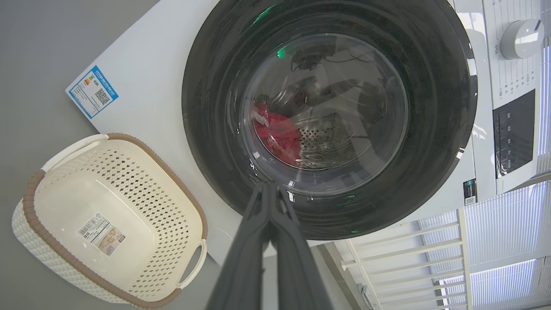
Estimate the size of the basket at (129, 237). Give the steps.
Physical size ≈ 27.9 cm
Opposite edges: (49, 160), (181, 288)
Size in the image = √((181 - 49)² + (288 - 160)²) = 184 px
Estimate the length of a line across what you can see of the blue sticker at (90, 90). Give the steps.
Physical size ≈ 6.6 cm
Opposite edges: (81, 78), (104, 107)
Size in the image = √((104 - 81)² + (107 - 78)²) = 37 px
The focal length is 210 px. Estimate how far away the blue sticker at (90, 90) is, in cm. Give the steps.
Depth = focal length × physical size / size in the image = 210 × 6.6 / 37 = 37.5 cm
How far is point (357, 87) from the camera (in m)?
0.359
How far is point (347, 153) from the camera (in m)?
0.422
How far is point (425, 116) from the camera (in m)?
0.314
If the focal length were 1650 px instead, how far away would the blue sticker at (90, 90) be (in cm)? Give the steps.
Depth = focal length × physical size / size in the image = 1650 × 6.6 / 37 = 294.3 cm
